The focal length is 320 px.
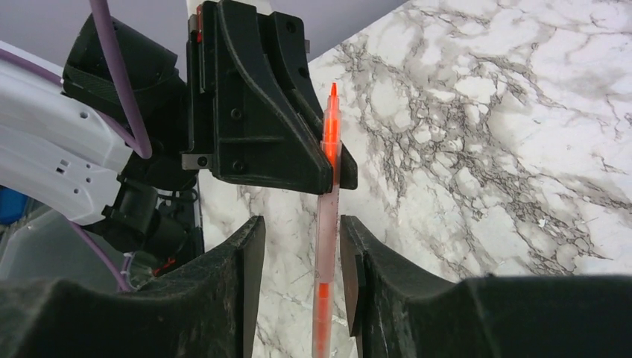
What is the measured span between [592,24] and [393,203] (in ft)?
1.13

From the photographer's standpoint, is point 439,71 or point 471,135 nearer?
point 471,135

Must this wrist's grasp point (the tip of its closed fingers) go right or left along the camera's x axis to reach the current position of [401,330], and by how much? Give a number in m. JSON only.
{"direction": "right", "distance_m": 0.021}

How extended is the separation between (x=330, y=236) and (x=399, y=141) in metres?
0.32

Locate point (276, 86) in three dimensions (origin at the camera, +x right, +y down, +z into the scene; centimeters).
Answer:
(-2.1, -4.8, 16.3)

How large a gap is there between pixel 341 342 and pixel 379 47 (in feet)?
1.53

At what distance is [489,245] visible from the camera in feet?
1.07

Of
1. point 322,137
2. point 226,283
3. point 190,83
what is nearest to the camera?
point 226,283

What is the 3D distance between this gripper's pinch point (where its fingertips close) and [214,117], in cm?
8.3

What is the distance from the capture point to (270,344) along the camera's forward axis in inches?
14.60

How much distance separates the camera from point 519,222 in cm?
32.6

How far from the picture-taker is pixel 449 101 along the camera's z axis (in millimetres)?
440

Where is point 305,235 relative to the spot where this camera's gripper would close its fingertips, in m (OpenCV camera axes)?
(-0.011, 0.053, 0.278)

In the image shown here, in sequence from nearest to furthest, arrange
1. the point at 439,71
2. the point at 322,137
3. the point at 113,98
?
the point at 322,137 < the point at 113,98 < the point at 439,71

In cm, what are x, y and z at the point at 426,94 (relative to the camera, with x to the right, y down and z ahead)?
(15.5, -12.4, 46.1)

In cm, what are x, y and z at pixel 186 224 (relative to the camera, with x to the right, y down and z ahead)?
(-21.2, 6.9, 51.9)

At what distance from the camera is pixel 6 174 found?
0.32m

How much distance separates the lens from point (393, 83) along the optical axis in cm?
50.1

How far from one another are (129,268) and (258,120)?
490mm

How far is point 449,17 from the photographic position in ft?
1.72

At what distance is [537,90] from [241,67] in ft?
1.27

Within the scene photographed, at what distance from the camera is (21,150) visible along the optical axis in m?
0.32

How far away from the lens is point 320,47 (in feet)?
2.13

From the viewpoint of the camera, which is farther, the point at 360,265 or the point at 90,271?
the point at 90,271

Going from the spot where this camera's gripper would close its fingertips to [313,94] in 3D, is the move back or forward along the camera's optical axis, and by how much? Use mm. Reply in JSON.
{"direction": "forward", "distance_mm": 28}

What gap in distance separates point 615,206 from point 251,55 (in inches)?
13.80

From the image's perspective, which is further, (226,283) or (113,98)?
(113,98)
